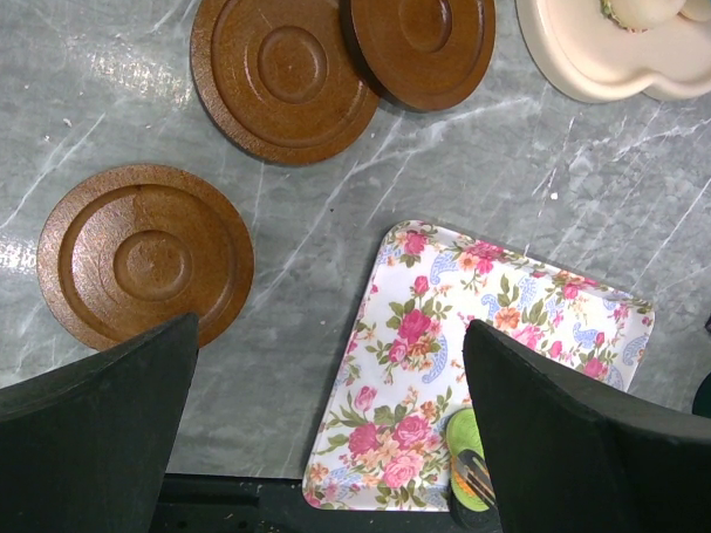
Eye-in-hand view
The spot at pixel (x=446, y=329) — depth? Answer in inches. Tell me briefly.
Estimated at 13.6in.

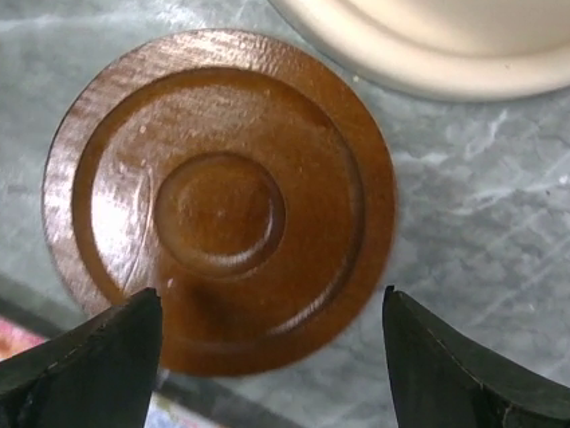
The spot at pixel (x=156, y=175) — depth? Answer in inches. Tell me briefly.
Estimated at 6.5in.

